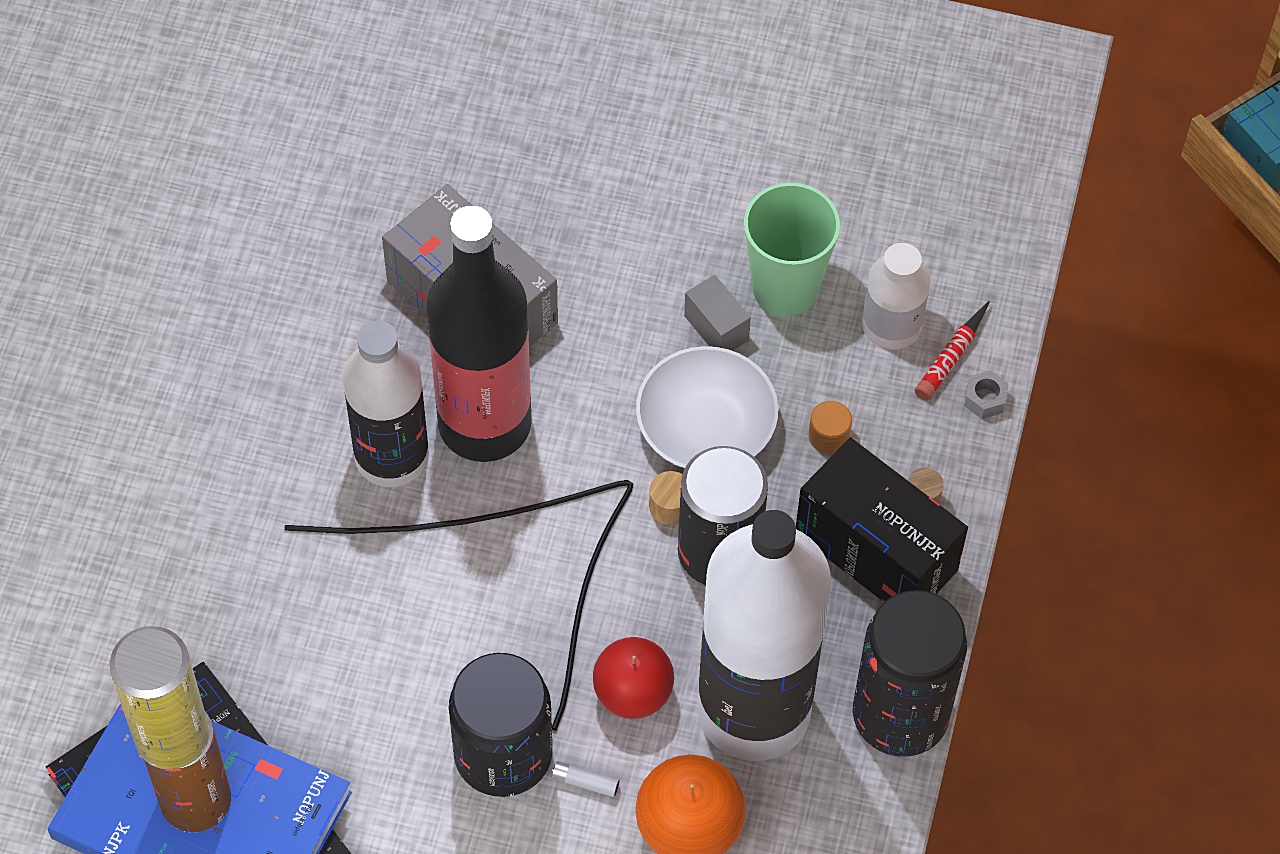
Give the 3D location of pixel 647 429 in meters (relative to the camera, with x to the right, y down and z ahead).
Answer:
(0.006, 0.002, 2.517)

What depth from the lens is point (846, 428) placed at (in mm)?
2508

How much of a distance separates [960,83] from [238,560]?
2.455ft

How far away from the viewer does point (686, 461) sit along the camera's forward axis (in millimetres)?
2513

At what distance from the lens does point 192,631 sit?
2.450 m

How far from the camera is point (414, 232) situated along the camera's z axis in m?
2.541

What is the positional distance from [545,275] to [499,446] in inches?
5.63

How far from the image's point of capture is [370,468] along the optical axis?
249.0 cm

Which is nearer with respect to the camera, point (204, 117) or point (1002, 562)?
point (204, 117)

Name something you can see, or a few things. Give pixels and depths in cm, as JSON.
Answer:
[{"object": "block", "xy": [717, 315], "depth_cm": 254.5}, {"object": "cylinder", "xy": [829, 426], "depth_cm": 250.9}]

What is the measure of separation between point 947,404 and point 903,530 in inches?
7.08

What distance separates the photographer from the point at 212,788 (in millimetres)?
2276

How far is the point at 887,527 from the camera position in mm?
2410

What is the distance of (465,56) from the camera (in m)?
2.708

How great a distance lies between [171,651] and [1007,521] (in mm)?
1443

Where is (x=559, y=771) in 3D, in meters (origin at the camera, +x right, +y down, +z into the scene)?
(-0.061, 0.261, 2.383)

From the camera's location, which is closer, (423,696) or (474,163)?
(423,696)

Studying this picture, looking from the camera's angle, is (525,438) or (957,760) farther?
(957,760)
